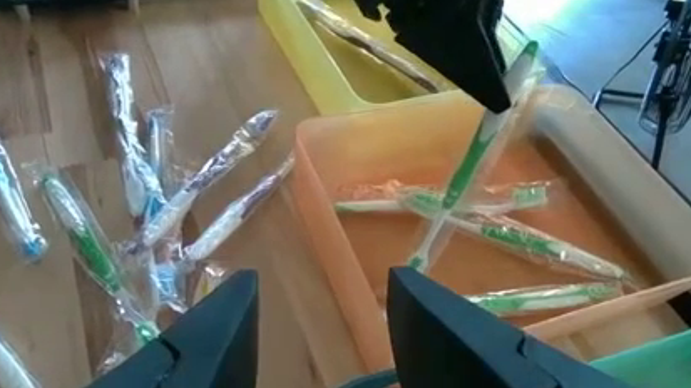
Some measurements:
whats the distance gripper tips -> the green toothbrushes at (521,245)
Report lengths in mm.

340 millimeters

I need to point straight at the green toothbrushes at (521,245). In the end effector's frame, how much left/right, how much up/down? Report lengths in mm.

169 millimeters right and 123 millimeters down

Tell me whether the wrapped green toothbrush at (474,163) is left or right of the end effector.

right

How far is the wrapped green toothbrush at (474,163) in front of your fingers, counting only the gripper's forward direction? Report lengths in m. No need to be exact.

0.25 meters

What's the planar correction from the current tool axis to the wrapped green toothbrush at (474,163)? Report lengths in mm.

117 millimeters right and 52 millimeters down

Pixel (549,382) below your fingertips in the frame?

yes

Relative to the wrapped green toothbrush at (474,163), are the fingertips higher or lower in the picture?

lower

